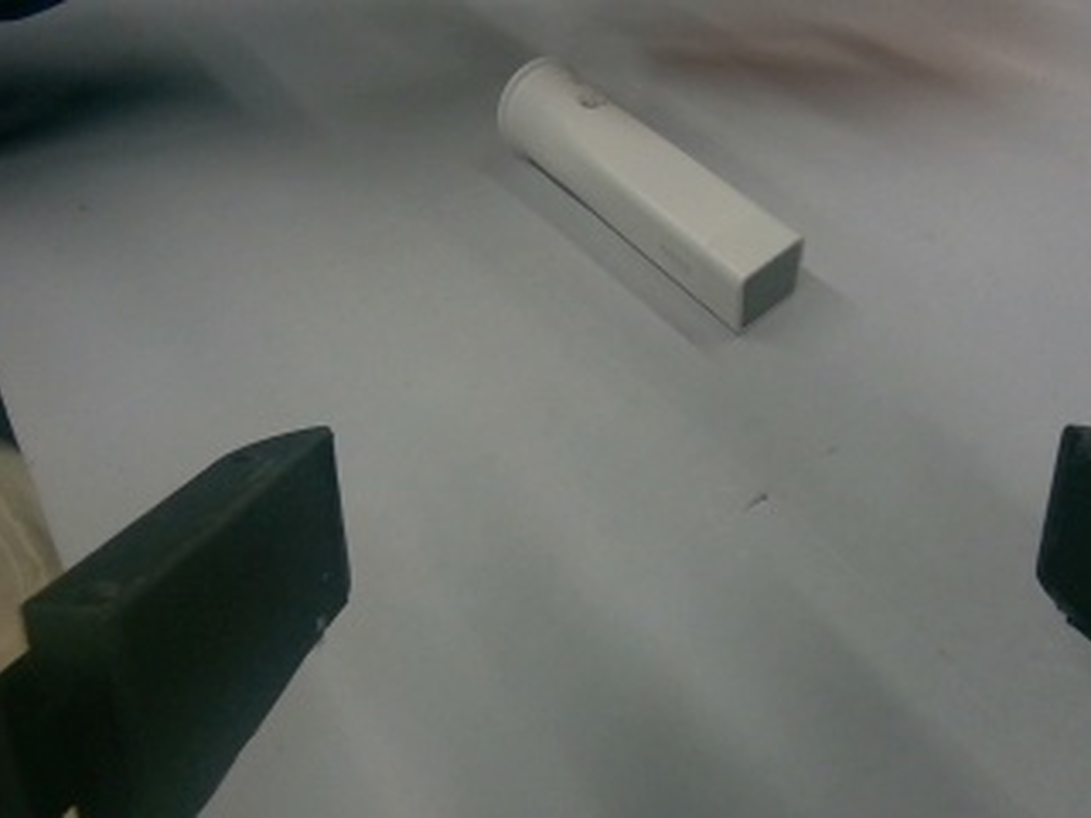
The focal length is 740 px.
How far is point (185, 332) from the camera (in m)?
0.191
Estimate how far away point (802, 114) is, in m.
0.207
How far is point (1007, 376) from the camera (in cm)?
15.5
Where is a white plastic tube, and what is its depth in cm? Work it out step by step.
Location: (710, 236)
Edge pixels: (619, 230), (676, 149)
Size in pixels = √((676 - 619)² + (230 - 149)²) = 99 px
Real size ≈ 2.3 cm
Depth = focal length × real size / size in pixels = 740 × 2.3 / 99 = 17.2 cm
